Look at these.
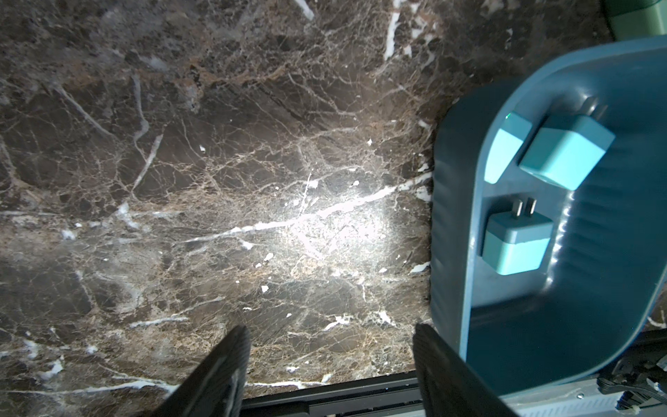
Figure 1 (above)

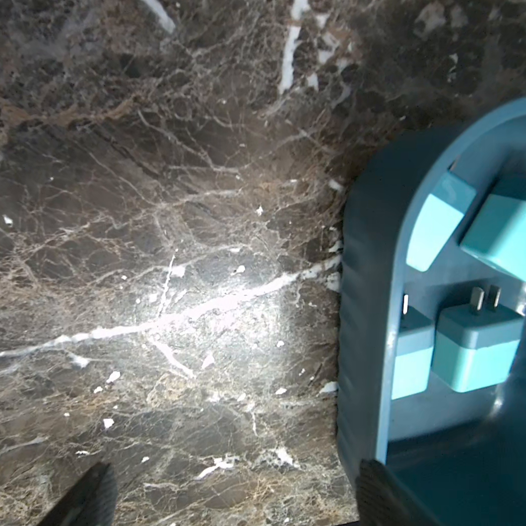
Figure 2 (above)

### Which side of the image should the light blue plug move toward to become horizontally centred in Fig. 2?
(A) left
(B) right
(A)

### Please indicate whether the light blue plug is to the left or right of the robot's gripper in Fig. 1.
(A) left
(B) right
(B)

